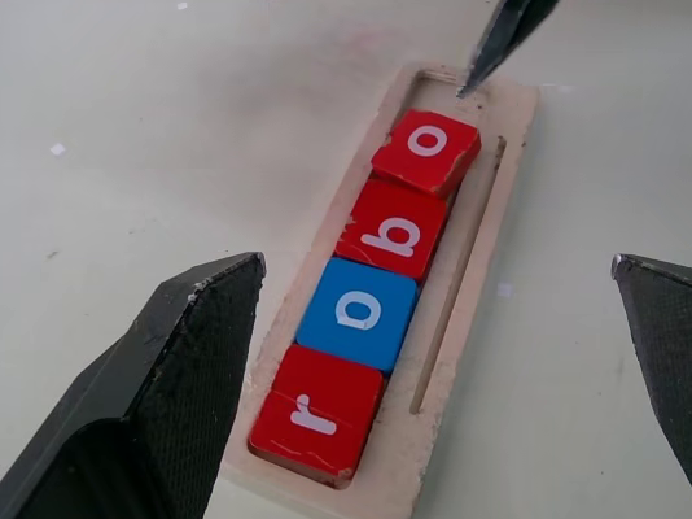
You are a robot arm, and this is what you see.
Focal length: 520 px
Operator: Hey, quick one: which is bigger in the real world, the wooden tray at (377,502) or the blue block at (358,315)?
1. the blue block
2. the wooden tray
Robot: 2
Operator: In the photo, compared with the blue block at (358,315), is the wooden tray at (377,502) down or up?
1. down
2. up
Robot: 1
